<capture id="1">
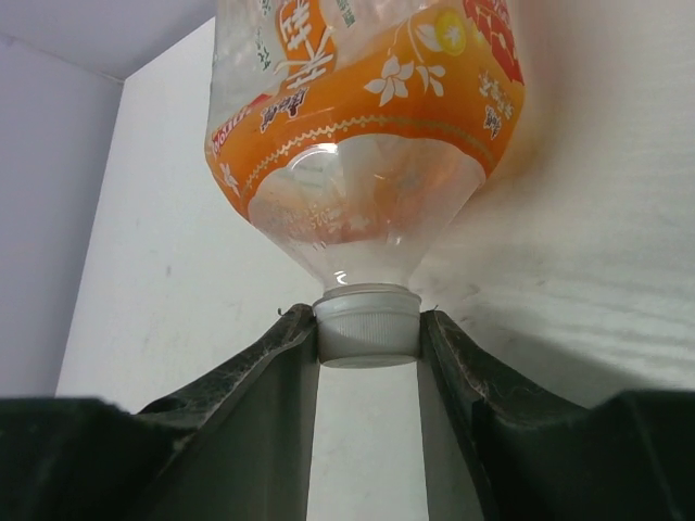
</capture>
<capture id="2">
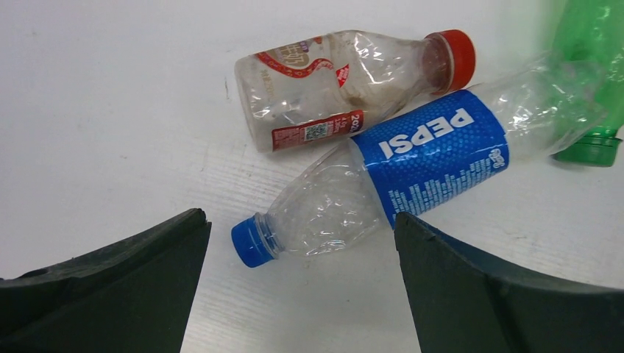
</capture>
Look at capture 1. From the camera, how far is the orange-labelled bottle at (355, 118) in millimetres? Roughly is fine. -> Around 116 mm.
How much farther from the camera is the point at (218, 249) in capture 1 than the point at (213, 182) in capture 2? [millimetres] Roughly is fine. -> 99 mm.
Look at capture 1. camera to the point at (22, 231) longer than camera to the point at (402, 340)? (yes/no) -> Yes.
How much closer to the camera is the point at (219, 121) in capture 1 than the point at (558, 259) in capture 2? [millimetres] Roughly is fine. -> 74 mm.
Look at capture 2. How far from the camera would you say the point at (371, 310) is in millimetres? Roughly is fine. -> Around 217 mm.
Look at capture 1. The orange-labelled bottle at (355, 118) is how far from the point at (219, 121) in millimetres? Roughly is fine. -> Around 53 mm.
